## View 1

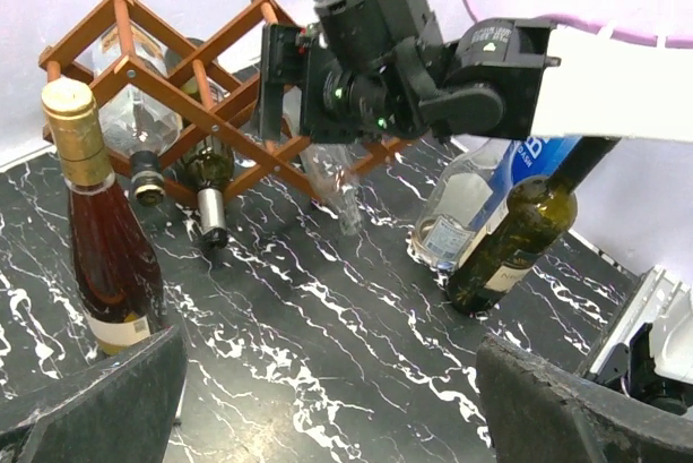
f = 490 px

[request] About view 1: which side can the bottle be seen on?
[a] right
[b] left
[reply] a
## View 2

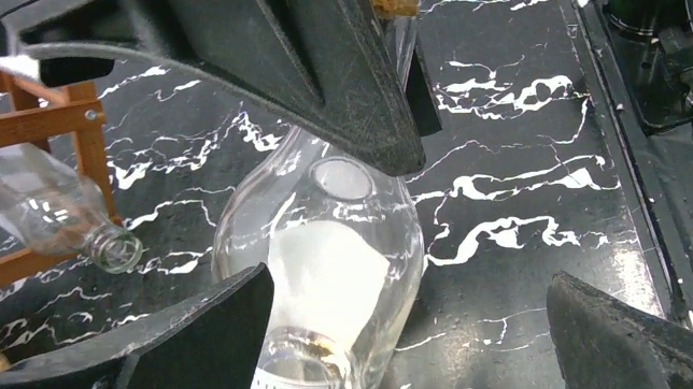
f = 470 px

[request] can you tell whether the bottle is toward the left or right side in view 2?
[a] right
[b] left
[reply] b
